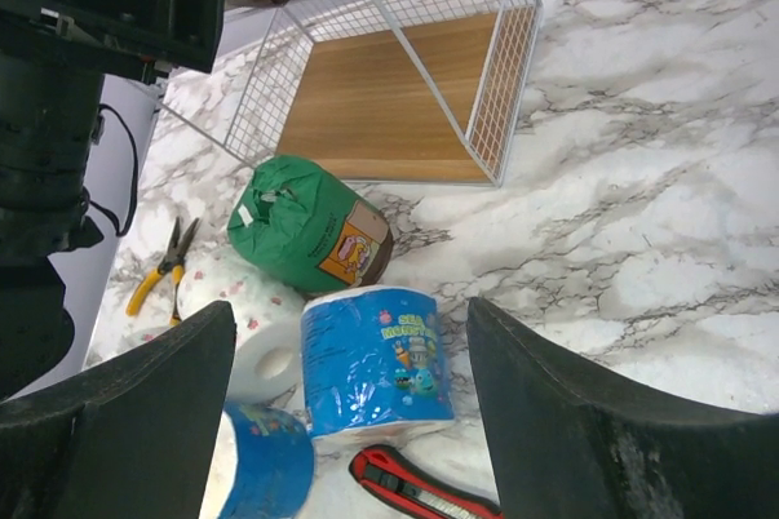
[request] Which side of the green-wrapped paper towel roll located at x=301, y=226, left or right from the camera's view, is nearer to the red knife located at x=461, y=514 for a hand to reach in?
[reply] right
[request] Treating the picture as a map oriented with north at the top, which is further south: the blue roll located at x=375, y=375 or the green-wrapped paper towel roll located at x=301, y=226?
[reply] the blue roll
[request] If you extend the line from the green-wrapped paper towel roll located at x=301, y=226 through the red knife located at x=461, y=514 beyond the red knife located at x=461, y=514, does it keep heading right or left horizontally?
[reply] right
